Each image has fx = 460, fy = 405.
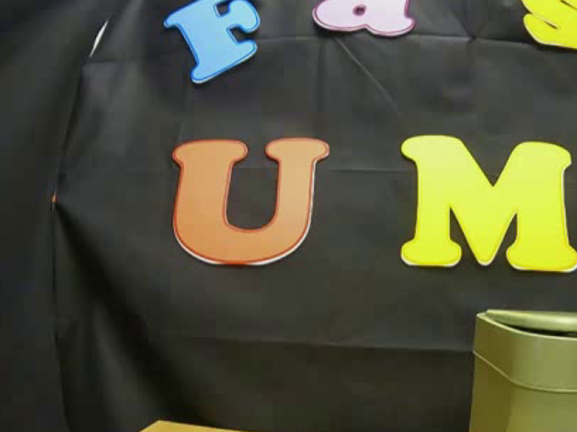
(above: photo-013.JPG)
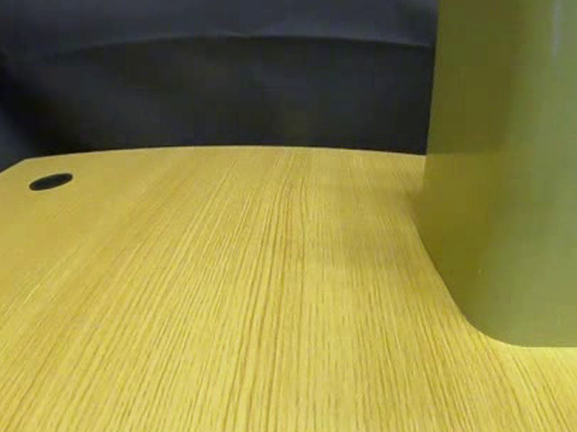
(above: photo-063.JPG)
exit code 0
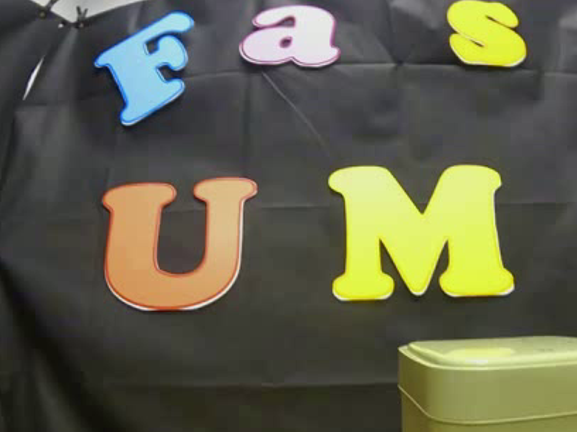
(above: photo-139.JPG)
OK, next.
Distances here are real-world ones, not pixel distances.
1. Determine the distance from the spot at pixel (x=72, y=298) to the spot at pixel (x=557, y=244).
91.5 cm
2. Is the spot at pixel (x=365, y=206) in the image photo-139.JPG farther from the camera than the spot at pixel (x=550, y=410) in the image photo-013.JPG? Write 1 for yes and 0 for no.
1
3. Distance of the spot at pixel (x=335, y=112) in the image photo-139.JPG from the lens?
92.1 cm
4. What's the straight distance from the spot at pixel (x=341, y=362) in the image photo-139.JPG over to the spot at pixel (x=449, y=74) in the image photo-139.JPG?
73.1 cm
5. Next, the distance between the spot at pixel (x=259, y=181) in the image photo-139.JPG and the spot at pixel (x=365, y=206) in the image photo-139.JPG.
20.5 cm
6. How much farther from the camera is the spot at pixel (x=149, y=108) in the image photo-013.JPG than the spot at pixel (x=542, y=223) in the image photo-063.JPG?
73.3 cm
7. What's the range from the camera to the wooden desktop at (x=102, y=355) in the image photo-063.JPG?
20.0 cm
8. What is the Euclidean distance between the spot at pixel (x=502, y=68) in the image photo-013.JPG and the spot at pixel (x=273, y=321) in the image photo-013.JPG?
75.6 cm
